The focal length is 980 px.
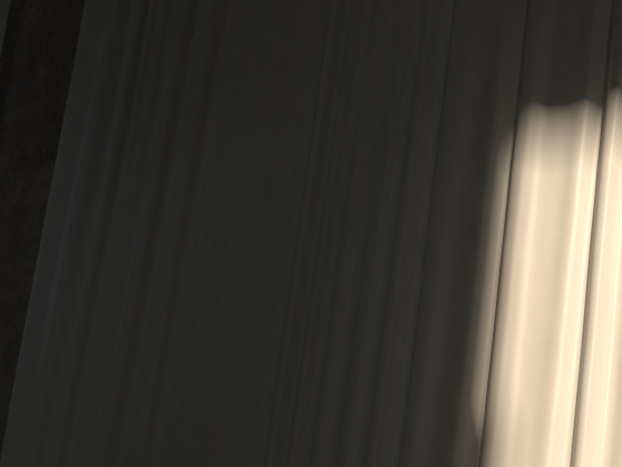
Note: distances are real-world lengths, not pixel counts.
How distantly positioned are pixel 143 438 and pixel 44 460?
1092mm

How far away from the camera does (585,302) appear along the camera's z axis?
590 cm

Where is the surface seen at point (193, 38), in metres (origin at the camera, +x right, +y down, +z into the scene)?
(-0.93, -1.52, 8.41)

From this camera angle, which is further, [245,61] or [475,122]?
[245,61]

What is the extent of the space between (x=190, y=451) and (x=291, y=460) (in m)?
0.91

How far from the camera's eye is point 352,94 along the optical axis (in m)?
7.33

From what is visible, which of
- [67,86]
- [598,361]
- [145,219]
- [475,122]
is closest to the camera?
[598,361]

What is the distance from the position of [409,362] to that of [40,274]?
3496 millimetres

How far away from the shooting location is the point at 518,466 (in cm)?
570

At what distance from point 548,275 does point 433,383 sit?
3.24ft

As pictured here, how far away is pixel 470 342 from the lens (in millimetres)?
6119

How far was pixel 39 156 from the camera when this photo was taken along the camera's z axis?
910 centimetres

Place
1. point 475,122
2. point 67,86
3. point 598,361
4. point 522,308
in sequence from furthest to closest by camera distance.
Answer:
1. point 67,86
2. point 475,122
3. point 522,308
4. point 598,361

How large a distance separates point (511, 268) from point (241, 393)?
2.13 metres

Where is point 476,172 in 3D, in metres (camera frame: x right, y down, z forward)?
(1.09, -0.40, 6.55)

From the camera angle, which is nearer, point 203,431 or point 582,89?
point 582,89

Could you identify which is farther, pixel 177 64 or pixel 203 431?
pixel 177 64

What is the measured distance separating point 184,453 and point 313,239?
5.89 feet

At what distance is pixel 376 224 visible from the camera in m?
6.79

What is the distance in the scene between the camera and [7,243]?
29.4ft

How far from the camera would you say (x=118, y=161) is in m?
8.32

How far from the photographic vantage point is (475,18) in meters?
6.97

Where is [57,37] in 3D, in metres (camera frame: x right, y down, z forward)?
(-2.25, -1.70, 9.48)
